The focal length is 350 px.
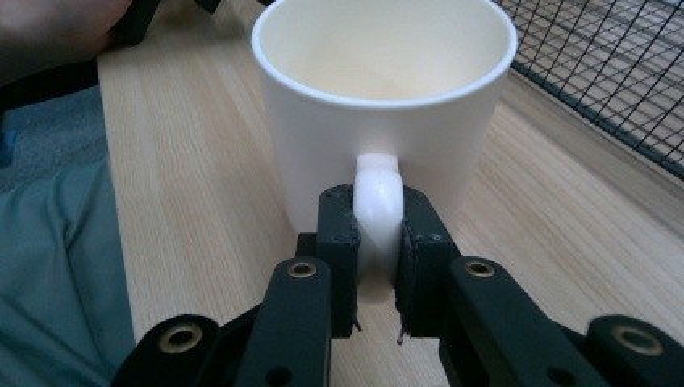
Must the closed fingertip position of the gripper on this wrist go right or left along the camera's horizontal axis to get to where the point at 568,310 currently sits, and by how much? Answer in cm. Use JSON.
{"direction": "right", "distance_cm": 8.4}

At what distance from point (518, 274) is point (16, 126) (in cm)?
164.3

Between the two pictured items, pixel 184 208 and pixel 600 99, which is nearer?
pixel 184 208

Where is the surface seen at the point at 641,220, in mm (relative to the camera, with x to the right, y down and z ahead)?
(144, 13, 167)

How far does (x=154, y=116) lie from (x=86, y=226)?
100mm

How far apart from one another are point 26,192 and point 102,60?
118mm

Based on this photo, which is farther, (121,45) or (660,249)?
(121,45)

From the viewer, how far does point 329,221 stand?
81 millimetres

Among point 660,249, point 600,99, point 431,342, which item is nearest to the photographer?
point 431,342

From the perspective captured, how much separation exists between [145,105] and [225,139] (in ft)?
0.237

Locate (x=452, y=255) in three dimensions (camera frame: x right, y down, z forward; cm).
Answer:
(2.4, 1.3, 7.4)

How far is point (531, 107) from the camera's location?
22.0 cm

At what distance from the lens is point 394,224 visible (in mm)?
82

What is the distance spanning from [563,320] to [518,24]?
0.242 meters

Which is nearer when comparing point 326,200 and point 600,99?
point 326,200

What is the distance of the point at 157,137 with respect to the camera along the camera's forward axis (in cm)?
21.8

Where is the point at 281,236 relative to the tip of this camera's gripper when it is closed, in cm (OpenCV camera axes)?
(-3.8, 1.4, 5.7)

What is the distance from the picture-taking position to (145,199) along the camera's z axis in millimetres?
188

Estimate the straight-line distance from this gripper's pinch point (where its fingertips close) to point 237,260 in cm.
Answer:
8.0

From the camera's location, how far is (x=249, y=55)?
27.0cm

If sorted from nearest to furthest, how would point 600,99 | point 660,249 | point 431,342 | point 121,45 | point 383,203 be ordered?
point 383,203 < point 431,342 < point 660,249 < point 600,99 < point 121,45

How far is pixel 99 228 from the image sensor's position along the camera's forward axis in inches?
9.96

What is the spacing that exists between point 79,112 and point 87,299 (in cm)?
135.3

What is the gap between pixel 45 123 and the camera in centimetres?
123.3

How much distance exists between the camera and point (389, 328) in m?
0.141

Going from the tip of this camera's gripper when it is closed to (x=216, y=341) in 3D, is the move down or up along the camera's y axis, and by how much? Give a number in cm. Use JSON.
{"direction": "down", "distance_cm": 1.7}

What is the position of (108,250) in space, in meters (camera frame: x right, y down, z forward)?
(-0.163, 0.041, 0.245)
